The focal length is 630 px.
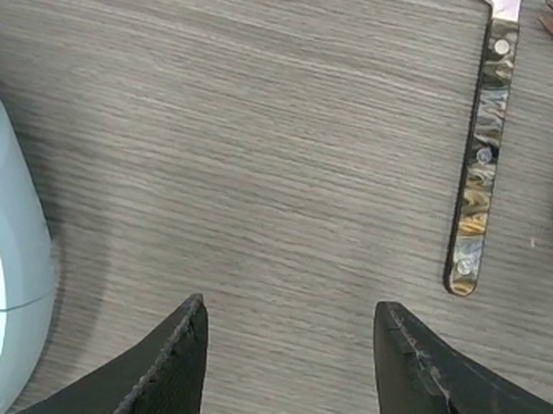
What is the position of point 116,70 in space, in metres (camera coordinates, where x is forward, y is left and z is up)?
(0.271, 0.067, 0.057)

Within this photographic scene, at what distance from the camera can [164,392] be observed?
0.102 meters

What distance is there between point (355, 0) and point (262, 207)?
9.6cm

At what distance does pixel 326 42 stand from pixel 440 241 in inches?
3.81

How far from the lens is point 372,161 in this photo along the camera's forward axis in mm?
259

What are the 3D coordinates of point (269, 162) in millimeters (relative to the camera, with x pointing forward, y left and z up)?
(262, 3, 18)

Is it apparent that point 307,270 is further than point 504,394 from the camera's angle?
Yes

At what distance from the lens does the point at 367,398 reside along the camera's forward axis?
0.819 feet

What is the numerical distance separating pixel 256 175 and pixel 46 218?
3.54 inches

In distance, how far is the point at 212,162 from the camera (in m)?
0.264

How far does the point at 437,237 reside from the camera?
255 mm

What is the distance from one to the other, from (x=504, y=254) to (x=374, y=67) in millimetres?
95

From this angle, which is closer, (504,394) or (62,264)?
(504,394)

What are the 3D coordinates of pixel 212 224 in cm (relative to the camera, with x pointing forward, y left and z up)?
(26.1, 2.6, -0.8)

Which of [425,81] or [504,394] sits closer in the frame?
[504,394]

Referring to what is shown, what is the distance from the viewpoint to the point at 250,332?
0.256 metres

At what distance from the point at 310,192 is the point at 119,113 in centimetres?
8.7

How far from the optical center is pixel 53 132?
0.885 ft

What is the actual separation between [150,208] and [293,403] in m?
0.100

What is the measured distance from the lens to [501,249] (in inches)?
9.92

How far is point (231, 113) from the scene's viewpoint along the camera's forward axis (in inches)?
10.45
